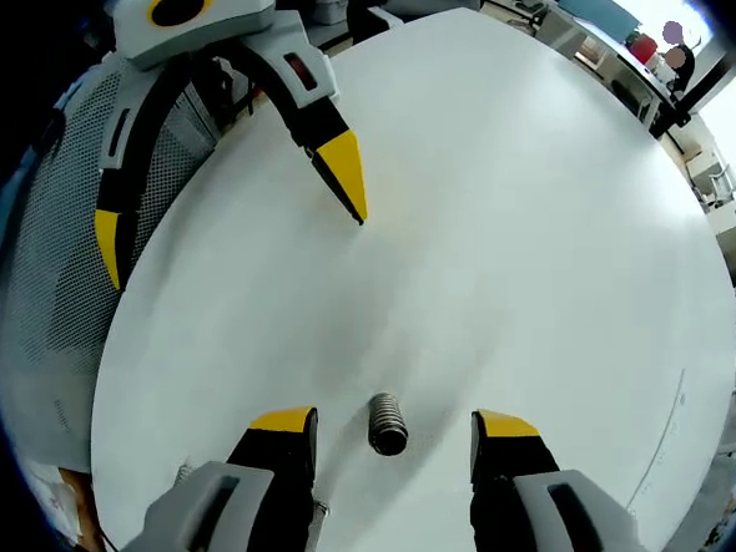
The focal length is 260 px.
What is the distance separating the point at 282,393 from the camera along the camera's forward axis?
0.14m

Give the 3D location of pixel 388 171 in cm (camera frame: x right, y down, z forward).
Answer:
(1.4, -7.5, 17.8)

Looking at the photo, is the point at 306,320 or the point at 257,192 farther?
the point at 257,192

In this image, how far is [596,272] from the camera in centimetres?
16.2

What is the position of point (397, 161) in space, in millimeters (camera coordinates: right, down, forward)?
(20, -84, 180)

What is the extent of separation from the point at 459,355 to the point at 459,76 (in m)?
0.28

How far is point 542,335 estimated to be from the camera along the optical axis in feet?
0.49

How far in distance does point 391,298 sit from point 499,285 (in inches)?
2.87

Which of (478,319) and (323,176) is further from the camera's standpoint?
(478,319)

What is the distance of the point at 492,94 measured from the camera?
208 millimetres

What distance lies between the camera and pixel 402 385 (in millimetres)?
144

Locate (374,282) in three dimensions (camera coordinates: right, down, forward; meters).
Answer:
(0.004, 0.004, 0.158)

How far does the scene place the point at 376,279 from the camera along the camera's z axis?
0.521 ft

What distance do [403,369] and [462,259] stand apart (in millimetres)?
78

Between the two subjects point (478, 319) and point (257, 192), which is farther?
point (257, 192)

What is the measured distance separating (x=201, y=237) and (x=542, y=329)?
251 millimetres

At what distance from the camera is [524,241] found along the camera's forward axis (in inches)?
6.56

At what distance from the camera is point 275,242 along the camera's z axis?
0.16 metres

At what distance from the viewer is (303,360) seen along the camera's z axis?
0.15 metres

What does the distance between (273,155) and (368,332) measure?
15.0cm

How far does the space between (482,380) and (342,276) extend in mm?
108
